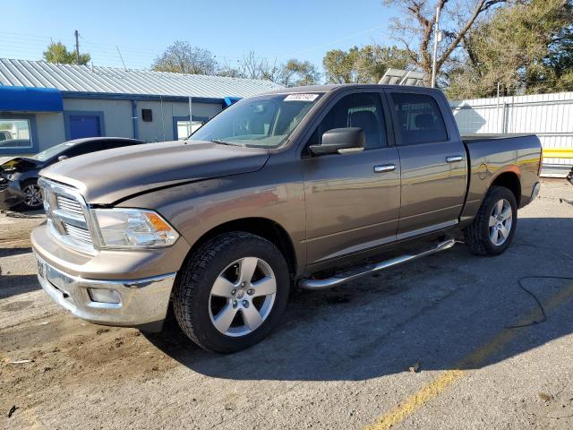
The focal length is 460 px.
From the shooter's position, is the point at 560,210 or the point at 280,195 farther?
the point at 560,210

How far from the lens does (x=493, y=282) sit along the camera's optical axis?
492 centimetres

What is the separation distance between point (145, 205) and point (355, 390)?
1.78m

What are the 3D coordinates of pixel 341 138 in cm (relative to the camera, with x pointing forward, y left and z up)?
(355, -42, 59)

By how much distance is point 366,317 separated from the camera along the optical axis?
4082 mm

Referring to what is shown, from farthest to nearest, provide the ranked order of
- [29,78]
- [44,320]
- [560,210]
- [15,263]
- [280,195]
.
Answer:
[29,78] → [560,210] → [15,263] → [44,320] → [280,195]

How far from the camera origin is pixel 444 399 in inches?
113

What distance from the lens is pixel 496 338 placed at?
3660 mm

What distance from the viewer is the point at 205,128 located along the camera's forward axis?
185 inches

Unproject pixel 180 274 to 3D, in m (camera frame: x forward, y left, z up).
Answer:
(3.14, 0.72, -0.40)

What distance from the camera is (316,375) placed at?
314 centimetres

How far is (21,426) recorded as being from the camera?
263 centimetres

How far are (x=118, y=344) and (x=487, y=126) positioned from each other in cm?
1743

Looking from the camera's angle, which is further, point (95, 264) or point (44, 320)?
point (44, 320)

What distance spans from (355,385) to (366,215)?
5.15 feet

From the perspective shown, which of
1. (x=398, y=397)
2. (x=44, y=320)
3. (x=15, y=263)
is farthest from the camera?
(x=15, y=263)

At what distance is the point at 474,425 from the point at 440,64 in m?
33.4

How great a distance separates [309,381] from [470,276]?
2.83m

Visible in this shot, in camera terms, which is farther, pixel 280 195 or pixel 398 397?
pixel 280 195

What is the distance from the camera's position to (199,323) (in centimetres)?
315

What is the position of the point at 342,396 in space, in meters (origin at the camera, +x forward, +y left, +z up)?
(2.90, -0.35, -1.14)

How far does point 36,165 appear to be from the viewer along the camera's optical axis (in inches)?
392

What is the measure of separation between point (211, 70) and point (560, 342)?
5112 centimetres
